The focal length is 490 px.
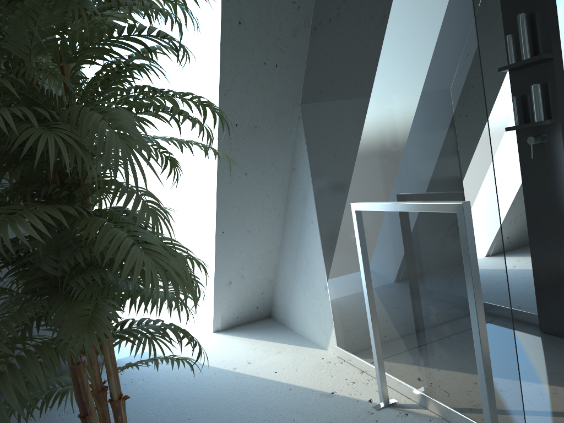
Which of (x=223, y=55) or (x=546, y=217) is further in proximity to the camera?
(x=546, y=217)

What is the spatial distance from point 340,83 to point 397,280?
880mm

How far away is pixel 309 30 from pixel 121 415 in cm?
180

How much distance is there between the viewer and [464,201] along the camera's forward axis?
144cm

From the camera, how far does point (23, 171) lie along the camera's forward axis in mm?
1325

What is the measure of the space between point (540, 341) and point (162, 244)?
216cm

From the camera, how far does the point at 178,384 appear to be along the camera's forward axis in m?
2.62

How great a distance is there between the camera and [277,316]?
3436 mm

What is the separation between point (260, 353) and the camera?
9.45 ft

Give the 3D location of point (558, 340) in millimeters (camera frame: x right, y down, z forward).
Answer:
(1372, 640, 2421)

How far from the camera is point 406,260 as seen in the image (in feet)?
6.31

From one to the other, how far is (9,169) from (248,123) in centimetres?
144

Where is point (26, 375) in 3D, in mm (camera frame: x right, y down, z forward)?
(-508, 326, 972)

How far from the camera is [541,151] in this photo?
2.36 metres

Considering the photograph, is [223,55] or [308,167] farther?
[308,167]

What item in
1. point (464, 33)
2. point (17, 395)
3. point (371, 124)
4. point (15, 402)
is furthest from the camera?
point (371, 124)

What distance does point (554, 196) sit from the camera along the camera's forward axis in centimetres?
234

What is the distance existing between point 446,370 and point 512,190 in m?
1.25

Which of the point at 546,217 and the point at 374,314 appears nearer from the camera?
the point at 374,314

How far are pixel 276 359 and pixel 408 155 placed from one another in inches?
58.6

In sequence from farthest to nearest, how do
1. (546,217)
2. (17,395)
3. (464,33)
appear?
(546,217) > (464,33) > (17,395)

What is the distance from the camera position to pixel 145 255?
1.01m

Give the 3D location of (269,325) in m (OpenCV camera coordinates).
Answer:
(-0.09, 0.79, 3.39)
